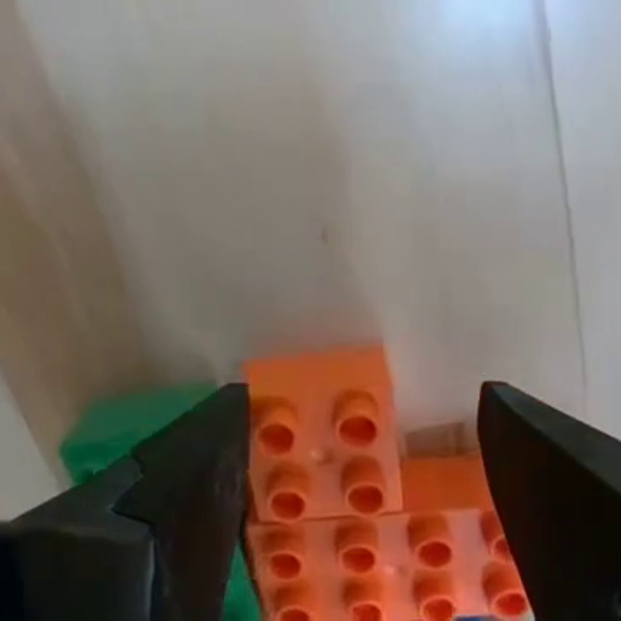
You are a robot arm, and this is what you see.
Looking at a transparency of this image from its reverse side, is the green block near (114, 426) to the left or right?
Answer: right
Scanning the photo from the right edge inward, does the green block near (114, 426) show up earlier than the orange block near (321, 433)?
Answer: no
